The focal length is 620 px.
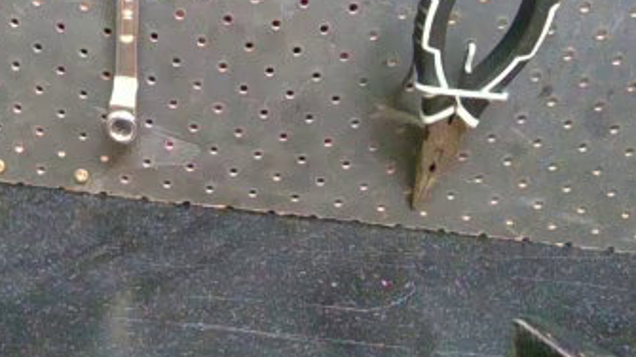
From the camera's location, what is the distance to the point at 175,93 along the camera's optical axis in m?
0.343

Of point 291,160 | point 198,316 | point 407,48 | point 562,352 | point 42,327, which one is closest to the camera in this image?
point 562,352

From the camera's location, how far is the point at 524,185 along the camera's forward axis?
0.392 meters

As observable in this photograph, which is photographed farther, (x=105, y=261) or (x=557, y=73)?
(x=557, y=73)

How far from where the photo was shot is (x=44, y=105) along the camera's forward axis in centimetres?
33.7

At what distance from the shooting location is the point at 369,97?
0.356m

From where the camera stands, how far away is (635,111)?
0.373 meters

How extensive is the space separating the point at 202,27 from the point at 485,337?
0.217 m

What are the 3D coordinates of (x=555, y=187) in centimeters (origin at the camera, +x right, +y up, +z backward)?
(13.4, -0.4, -39.5)

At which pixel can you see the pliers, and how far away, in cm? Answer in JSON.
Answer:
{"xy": [509, 56], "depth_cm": 30.4}

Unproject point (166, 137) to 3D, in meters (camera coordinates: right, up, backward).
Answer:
(-0.090, 0.024, -0.356)

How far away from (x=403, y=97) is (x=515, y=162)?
0.078 metres

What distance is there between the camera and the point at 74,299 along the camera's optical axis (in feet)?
0.979

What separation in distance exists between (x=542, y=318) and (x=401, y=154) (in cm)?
11.2

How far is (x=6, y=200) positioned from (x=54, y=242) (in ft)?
0.166

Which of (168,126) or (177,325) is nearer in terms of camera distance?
(177,325)

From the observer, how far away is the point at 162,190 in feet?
1.229

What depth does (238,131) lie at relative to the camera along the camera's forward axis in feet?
1.178
